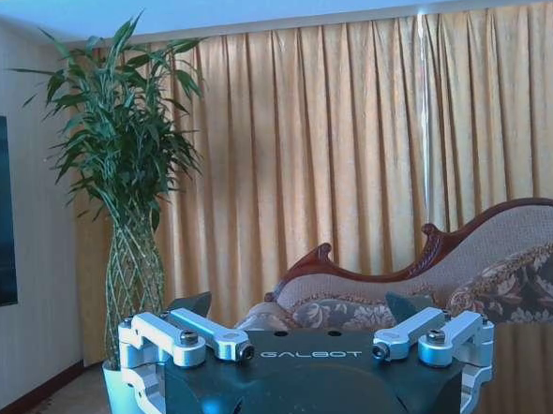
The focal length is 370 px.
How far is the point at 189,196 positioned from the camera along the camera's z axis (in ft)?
8.647

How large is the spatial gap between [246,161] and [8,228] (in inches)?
55.90

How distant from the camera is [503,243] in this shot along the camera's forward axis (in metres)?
1.831

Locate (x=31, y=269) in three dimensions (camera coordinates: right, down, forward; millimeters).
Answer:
(-1521, 387, 2283)

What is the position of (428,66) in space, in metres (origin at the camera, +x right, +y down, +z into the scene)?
(1.024, -0.943, 2.472)

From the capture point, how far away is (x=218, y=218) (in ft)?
8.581

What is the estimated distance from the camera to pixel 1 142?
1.845m

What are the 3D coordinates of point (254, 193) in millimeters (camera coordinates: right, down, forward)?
(-154, -95, 2598)

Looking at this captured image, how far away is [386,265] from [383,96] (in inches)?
45.31

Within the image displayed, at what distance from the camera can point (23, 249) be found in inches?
88.22

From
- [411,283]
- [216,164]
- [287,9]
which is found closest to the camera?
[411,283]

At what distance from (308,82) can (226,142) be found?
708 millimetres

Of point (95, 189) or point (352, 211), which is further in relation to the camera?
point (352, 211)

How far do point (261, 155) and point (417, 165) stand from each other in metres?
1.057

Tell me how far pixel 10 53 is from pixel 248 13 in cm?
144.4

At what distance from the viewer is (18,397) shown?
211.8 centimetres

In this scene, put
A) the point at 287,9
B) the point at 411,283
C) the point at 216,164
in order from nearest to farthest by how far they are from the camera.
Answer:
1. the point at 411,283
2. the point at 287,9
3. the point at 216,164

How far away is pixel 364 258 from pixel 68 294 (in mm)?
2078

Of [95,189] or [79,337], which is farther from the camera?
[79,337]

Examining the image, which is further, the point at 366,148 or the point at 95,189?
the point at 366,148

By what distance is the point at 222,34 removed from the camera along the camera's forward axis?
260.1 cm

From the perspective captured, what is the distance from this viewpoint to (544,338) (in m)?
0.673

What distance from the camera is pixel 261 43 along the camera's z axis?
8.523 feet
